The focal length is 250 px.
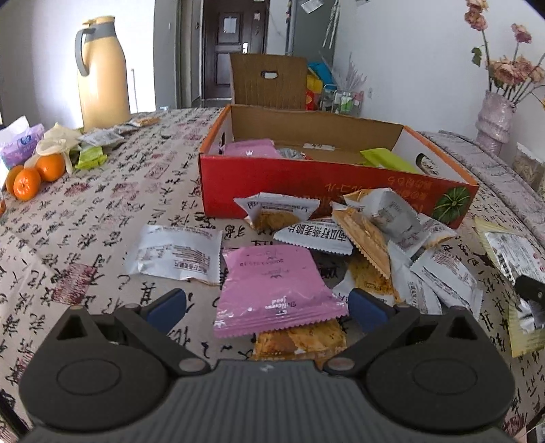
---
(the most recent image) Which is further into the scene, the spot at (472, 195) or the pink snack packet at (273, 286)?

The spot at (472, 195) is the more distant one.

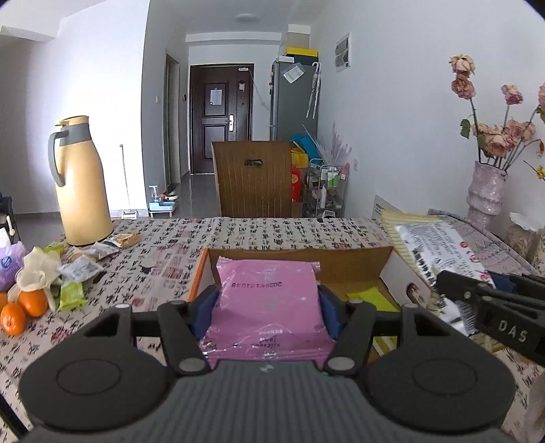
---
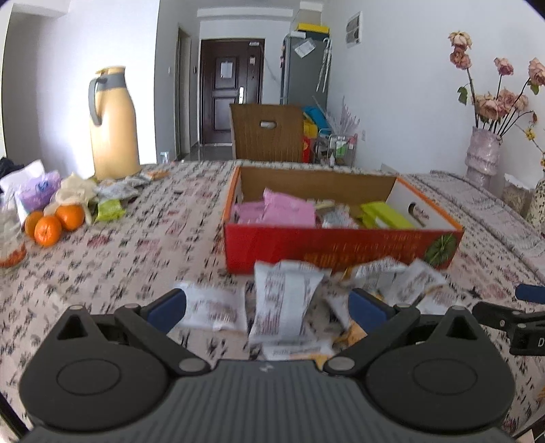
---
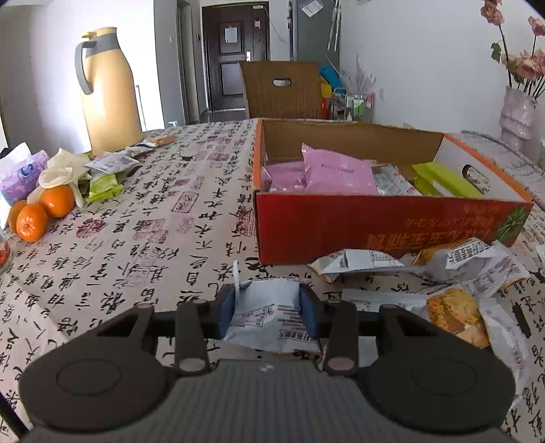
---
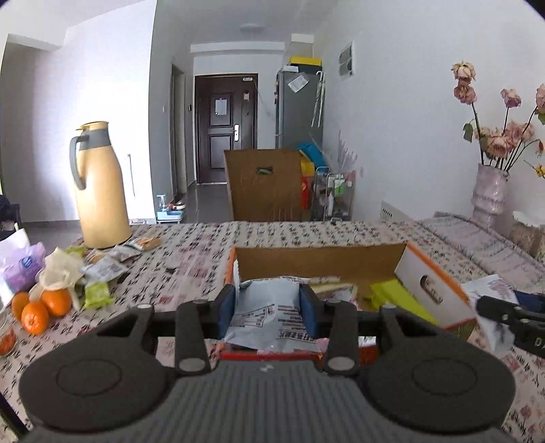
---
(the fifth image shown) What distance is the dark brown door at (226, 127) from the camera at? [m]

It's about 4.446 m away.

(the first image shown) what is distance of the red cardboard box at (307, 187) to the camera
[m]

Maybe 0.232 m.

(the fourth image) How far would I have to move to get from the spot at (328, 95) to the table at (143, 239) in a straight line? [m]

Straight line: 2.450 m.

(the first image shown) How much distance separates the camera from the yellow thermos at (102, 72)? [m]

Depth: 0.425 m.

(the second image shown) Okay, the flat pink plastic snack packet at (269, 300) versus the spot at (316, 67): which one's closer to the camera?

The flat pink plastic snack packet at (269, 300) is closer to the camera.

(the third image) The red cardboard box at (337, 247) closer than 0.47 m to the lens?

yep

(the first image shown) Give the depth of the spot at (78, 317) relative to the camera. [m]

It's roughly 0.070 m from the lens.

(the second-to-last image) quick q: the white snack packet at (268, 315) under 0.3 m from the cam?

yep

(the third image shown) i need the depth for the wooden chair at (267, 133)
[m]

1.222 m.

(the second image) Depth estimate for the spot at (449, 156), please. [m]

Estimated at 0.879 m.

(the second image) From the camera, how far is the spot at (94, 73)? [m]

Somewhere near 1.922 m.

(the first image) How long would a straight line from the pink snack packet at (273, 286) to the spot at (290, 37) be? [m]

Estimated: 3.142 m.

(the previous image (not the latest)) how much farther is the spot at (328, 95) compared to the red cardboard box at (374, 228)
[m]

Estimated 2.009 m.

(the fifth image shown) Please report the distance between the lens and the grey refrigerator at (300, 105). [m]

The grey refrigerator at (300, 105) sits about 2.809 m away.

